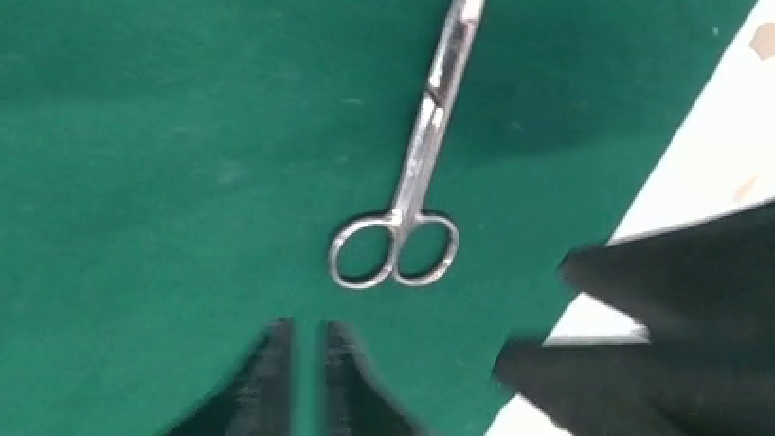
The gap from the gripper tips to the steel scissors is around 107 mm.
